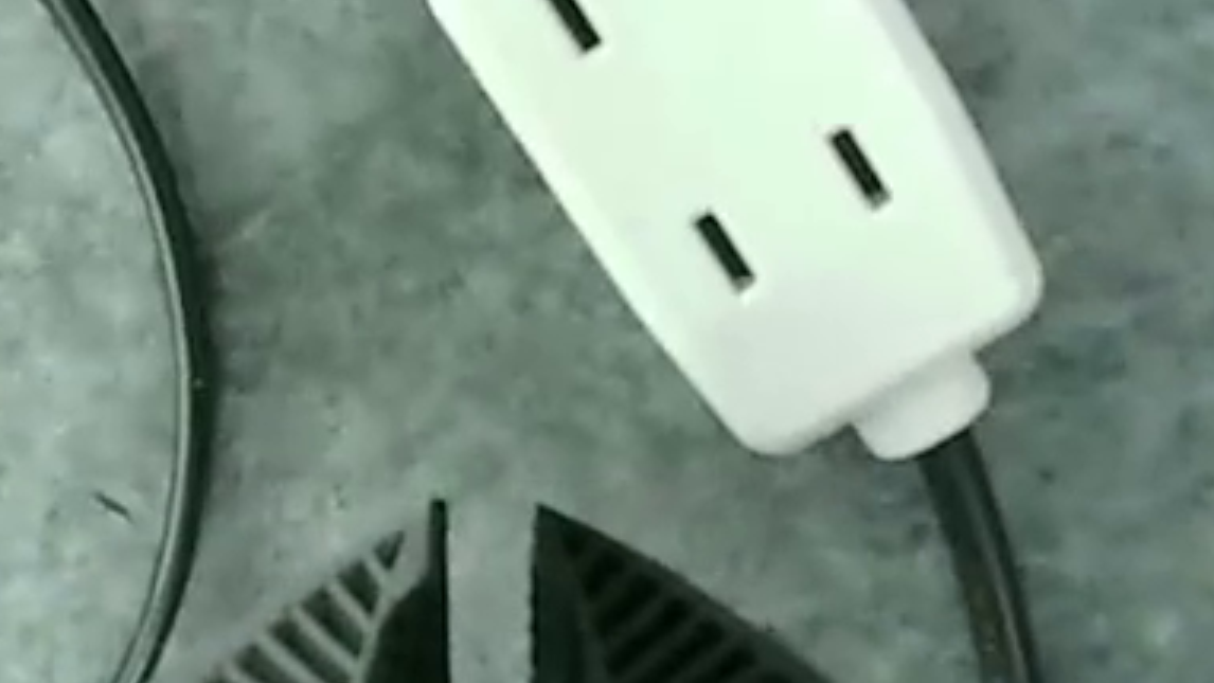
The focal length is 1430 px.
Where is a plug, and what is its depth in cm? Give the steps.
Position in the image: (672, 11)
Endpoints: (597, 252), (919, 36)
Apparent size = √((919 - 597)² + (252 - 36)²) = 388 px
Physical size ≈ 2.9 cm
Distance from the camera = focal length · physical size / apparent size = 1430 · 2.9 / 388 = 10.7 cm
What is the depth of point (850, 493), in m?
0.133
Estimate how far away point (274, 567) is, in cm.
13.9
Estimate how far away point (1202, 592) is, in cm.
13.1
